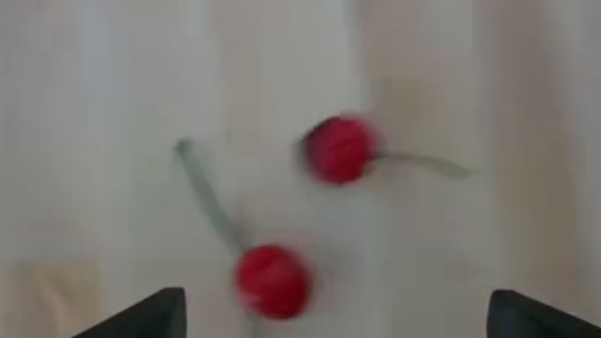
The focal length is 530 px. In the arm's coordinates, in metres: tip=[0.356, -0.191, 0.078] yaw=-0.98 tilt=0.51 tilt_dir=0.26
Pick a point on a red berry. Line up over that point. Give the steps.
Red berry: at (271, 273)
Spot straight below the gripper: (299, 305)
Error right in the image ≈ -0.007 m
Error up in the image ≈ 0.009 m
Image right, in the arm's axes = (cos(yaw), sin(yaw)) = (cos(-0.98), sin(-0.98)) = (0.557, -0.830)
Image up, in the arm's axes = (-sin(yaw), cos(yaw)) = (0.830, 0.557)
Move = error right × image right + error up × image up = -0.007 × (0.557, -0.830) + 0.009 × (0.830, 0.557) = (0.004, 0.011) m
New position = tip + move = (0.356, -0.191) + (0.004, 0.011) = (0.360, -0.180) m
Distance to move = √(0.004² + 0.011²) = 0.012 m
Lined up already (within 0.02 m)? 0.012 < 0.02, so yes
